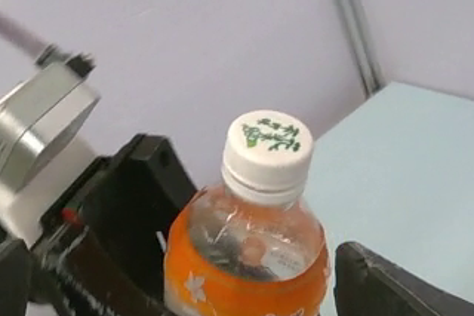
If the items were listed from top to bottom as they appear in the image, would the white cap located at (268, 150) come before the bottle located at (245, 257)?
yes
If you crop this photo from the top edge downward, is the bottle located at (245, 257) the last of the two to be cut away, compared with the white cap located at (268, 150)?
yes
